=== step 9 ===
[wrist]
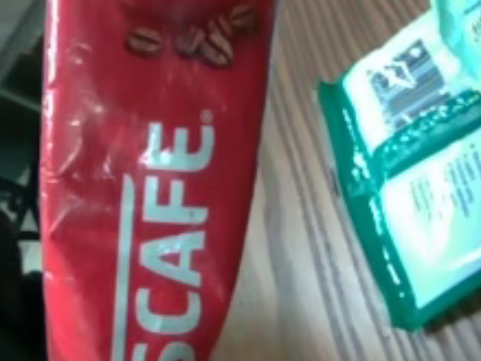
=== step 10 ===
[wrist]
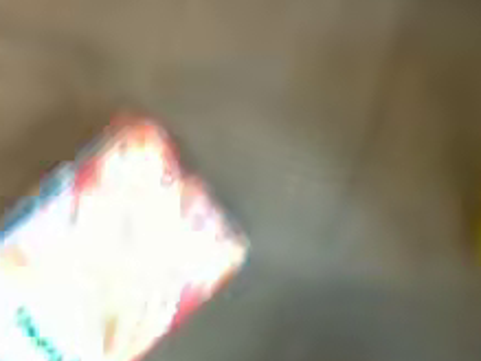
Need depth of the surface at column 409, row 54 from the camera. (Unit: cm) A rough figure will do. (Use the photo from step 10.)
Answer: Roughly 26cm.
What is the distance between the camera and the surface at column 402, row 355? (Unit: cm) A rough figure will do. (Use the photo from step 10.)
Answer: That's 29cm.
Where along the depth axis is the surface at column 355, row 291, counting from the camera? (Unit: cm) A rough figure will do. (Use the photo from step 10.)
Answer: Maybe 27cm.
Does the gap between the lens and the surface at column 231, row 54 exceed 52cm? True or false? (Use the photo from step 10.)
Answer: false
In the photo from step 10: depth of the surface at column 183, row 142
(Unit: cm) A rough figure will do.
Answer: Somewhere near 23cm.
